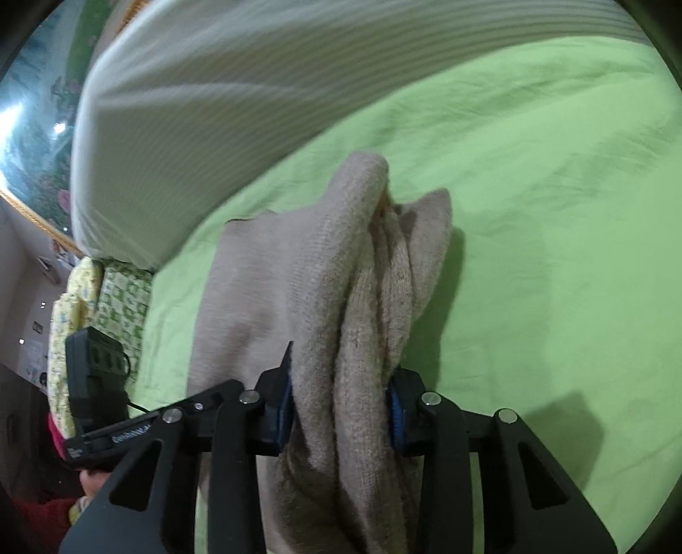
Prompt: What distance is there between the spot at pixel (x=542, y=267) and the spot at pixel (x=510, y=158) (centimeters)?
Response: 9.6 cm

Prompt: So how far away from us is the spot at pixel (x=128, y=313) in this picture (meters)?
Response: 0.575 m

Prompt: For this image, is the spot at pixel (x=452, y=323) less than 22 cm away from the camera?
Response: yes

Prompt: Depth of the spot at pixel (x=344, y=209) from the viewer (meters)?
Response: 0.098 m

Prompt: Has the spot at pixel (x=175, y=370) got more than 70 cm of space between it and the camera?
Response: no

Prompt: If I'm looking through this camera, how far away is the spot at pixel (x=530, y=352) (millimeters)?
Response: 114 mm

